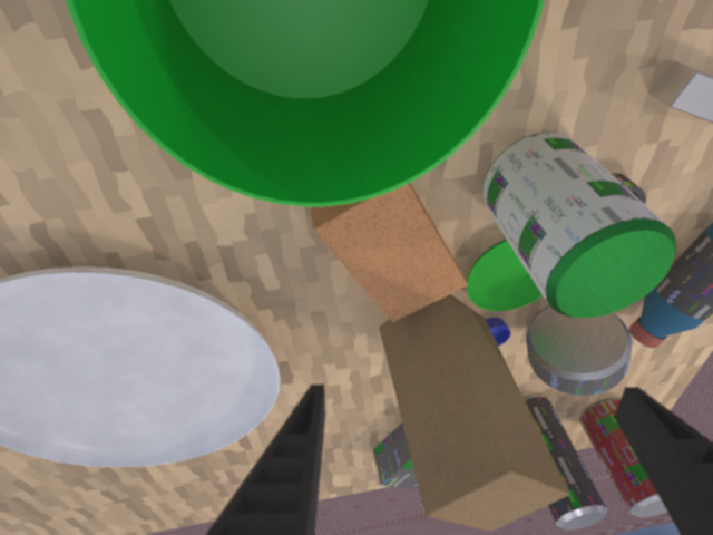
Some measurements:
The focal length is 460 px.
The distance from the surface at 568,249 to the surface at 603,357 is 19.0 cm.
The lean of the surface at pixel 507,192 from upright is 0°.
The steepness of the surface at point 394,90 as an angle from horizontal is 86°.
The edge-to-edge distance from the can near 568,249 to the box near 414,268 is 3.9 cm.
